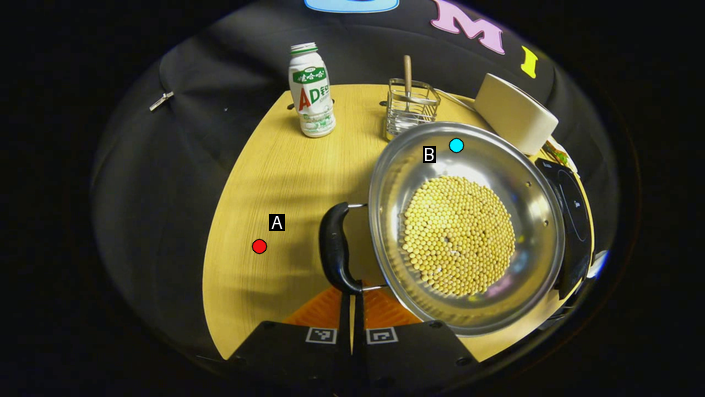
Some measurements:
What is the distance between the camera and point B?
0.204 metres
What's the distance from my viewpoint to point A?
0.187 metres
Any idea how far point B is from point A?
0.294 metres
